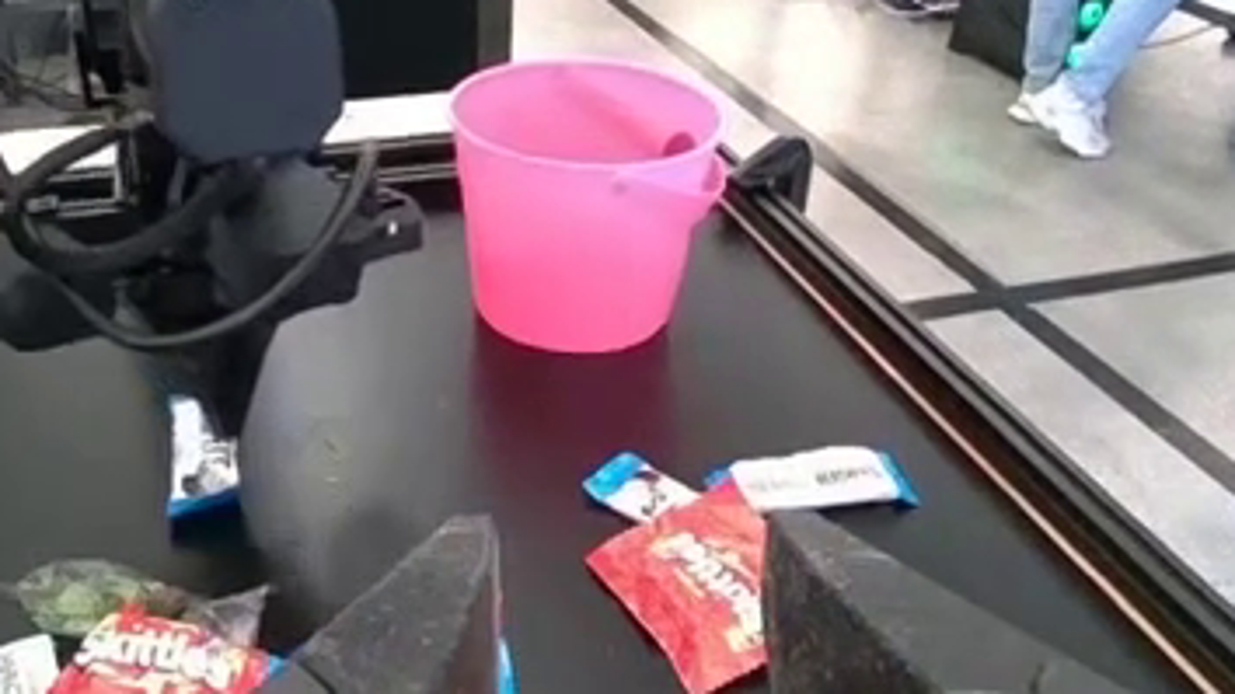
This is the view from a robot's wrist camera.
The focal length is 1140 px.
If the robot turns its camera a little to the left, does the bar move toward the middle of the view?

yes

If the arm was aimed at the bar but stopped at the pink cup, on which side of its target did it miss, left or right?

right

